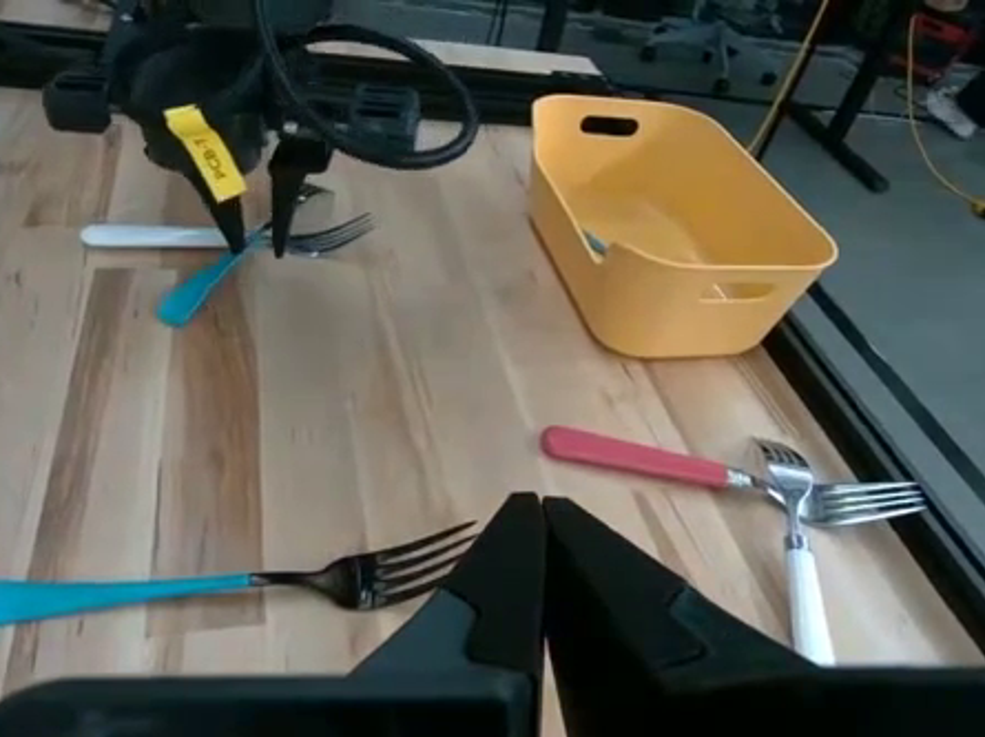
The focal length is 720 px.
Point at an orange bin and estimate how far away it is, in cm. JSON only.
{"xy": [704, 229], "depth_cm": 52.7}
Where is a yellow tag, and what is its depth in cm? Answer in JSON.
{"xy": [189, 125], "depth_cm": 30.5}
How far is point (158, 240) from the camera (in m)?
0.43
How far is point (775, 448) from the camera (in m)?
0.40
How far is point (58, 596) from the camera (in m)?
0.27
